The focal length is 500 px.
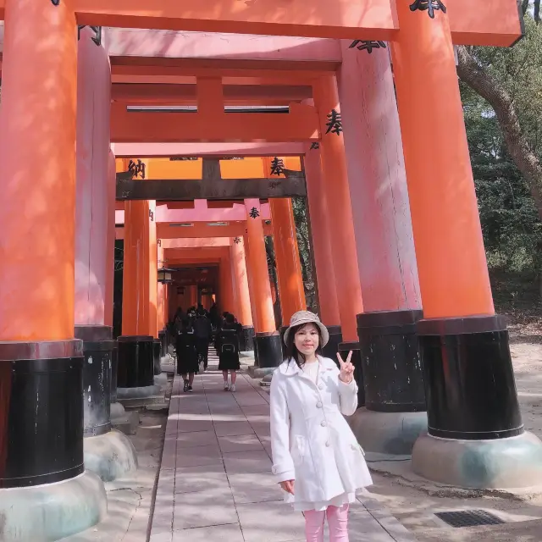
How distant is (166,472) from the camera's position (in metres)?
4.50

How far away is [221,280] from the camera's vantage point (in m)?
25.4

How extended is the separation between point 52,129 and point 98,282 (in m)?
1.93

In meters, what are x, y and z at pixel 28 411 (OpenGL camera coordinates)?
(-1.57, -0.91, -3.21)

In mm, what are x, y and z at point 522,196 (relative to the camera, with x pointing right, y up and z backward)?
(9874, 2947, -19531)

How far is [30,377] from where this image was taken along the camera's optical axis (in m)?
3.24

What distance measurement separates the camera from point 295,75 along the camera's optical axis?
23.4ft

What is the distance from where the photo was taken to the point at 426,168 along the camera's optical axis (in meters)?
4.27

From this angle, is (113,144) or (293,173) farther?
(293,173)

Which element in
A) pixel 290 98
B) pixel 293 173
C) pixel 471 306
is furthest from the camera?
pixel 293 173

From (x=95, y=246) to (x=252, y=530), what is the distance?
10.6 ft

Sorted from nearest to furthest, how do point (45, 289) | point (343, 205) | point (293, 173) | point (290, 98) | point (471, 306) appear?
point (45, 289) < point (471, 306) < point (343, 205) < point (290, 98) < point (293, 173)

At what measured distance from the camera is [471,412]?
3896 millimetres

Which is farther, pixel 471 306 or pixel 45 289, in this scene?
pixel 471 306

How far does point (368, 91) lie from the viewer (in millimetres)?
5516

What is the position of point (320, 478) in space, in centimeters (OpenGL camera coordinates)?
(21, -87, -207)

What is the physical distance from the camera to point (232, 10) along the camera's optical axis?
4.31 meters

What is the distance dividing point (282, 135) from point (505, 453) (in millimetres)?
5632

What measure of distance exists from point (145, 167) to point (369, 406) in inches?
306

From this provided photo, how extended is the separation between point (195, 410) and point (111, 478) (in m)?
3.39

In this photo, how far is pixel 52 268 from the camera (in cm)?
348

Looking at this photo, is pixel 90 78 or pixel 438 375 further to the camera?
pixel 90 78

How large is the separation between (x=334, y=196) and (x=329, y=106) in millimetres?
1573
